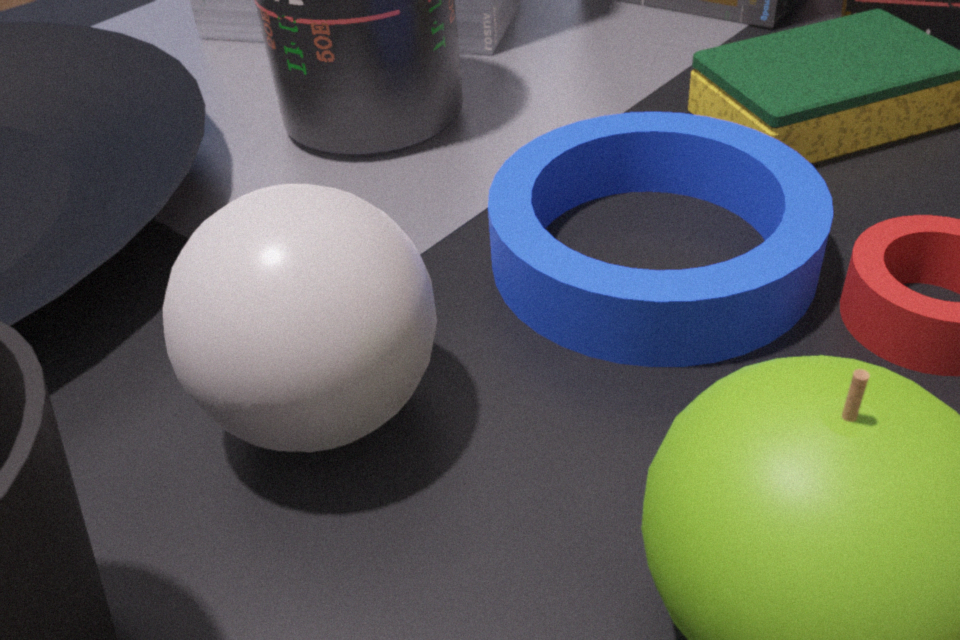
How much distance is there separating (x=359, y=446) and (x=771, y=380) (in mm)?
114

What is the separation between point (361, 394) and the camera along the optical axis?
0.678 ft

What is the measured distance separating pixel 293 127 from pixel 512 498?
192 millimetres

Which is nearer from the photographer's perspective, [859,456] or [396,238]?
[859,456]

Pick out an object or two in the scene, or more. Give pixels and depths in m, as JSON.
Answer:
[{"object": "sponge", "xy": [832, 84], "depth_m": 0.319}]

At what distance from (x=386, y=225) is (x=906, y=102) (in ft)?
0.692

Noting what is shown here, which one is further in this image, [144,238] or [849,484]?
[144,238]

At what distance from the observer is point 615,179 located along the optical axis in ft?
1.042

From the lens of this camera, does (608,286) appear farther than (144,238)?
No

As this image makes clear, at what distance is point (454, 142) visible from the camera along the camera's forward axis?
355 millimetres

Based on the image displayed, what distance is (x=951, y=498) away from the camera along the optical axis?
0.147 metres

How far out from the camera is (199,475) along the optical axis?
9.29 inches

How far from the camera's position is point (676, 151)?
1.012 feet

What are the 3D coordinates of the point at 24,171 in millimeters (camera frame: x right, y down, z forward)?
(-176, -57, 351)

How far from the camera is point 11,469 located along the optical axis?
0.140 m

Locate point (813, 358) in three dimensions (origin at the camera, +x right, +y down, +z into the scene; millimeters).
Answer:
(64, 7, 174)

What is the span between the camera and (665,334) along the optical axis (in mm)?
247

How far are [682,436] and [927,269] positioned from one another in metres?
0.143
